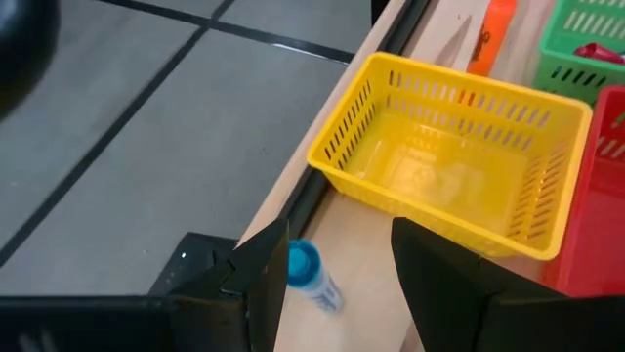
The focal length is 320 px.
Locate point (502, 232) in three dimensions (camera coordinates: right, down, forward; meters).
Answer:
(0.133, 0.038, 0.222)

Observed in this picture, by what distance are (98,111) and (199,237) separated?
1.431m

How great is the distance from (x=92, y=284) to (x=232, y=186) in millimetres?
646

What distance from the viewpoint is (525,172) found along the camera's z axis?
236mm

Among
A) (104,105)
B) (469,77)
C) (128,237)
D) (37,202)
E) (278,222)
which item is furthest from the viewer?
(104,105)

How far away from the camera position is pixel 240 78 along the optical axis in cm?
158.7

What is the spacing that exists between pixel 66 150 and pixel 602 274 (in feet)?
6.507

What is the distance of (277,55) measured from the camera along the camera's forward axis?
1621 mm

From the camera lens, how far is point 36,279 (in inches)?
49.22

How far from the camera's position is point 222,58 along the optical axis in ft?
5.516

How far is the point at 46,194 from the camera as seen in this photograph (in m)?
1.455

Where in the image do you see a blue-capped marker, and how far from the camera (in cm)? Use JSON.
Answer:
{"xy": [312, 276], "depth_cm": 12.2}

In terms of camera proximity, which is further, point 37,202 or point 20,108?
point 20,108

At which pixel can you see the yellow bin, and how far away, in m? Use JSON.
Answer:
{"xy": [444, 181], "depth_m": 0.246}

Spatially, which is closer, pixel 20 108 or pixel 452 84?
pixel 452 84

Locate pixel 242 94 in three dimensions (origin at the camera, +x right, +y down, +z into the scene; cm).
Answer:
(-34.9, -41.1, 153.4)

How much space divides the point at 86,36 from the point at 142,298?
2.624 meters

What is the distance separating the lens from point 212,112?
1.513 m

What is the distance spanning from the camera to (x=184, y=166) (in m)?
1.392
